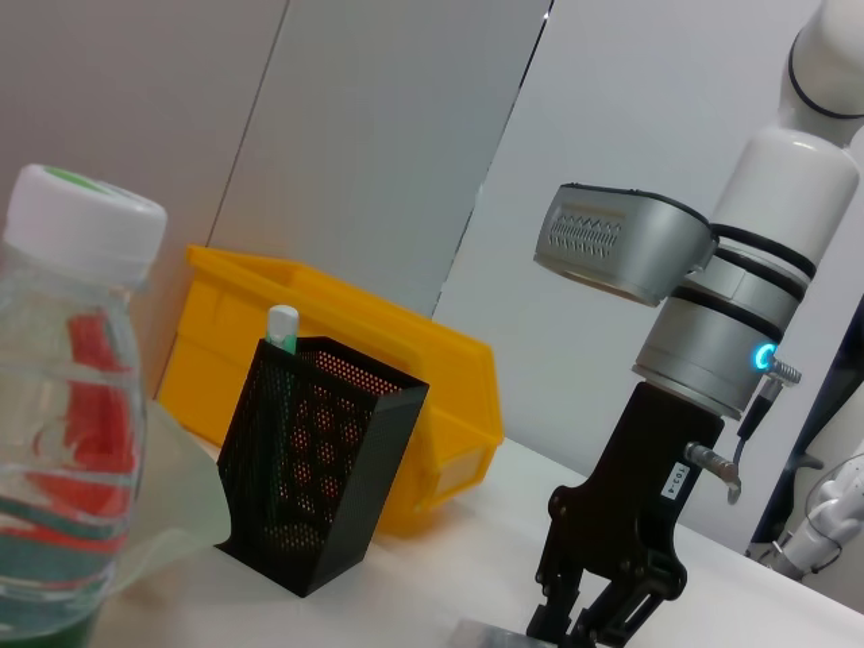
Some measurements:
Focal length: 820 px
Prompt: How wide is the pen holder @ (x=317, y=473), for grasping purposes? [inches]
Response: Looks like 4 inches.

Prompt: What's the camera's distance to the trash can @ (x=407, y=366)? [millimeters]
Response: Close to 483 millimeters.

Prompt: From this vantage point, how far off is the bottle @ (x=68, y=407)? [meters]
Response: 0.19 meters from the camera.

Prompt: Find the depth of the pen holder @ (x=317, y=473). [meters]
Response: 0.40 meters.

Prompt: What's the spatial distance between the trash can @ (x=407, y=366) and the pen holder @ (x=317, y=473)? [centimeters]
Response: Looks like 10 centimeters.

